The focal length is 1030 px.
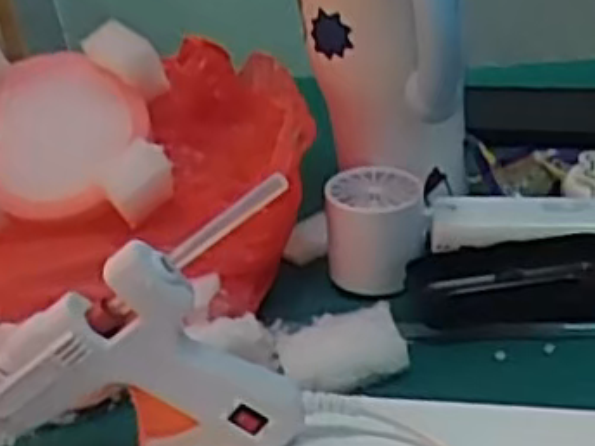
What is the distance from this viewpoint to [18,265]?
1.795 feet

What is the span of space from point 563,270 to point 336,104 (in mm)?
155

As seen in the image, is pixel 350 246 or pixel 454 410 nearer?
pixel 454 410

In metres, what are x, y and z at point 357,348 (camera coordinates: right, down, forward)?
(0.029, 0.061, 0.500)

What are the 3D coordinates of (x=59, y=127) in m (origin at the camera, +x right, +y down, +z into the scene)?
(-0.124, -0.050, 0.566)

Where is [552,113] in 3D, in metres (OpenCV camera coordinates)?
(0.179, -0.077, 0.720)

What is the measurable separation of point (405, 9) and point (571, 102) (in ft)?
0.847

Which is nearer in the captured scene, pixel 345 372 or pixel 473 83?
pixel 345 372

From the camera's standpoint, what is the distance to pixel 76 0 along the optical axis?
1269mm

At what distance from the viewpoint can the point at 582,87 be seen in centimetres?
74.4

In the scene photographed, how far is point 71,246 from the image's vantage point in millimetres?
539

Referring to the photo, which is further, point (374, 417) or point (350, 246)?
point (350, 246)

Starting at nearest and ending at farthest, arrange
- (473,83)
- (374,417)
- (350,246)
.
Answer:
(374,417) → (350,246) → (473,83)

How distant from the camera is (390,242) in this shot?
0.580 meters

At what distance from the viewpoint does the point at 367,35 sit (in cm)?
53.2

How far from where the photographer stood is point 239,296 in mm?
554

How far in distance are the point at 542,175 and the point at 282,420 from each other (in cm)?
27.6

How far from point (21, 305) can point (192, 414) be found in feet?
0.443

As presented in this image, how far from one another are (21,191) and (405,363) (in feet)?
0.720

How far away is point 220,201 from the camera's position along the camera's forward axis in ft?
1.818

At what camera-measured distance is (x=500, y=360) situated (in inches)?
19.87

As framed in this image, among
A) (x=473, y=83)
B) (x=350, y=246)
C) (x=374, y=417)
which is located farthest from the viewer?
(x=473, y=83)

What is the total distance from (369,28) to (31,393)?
241mm
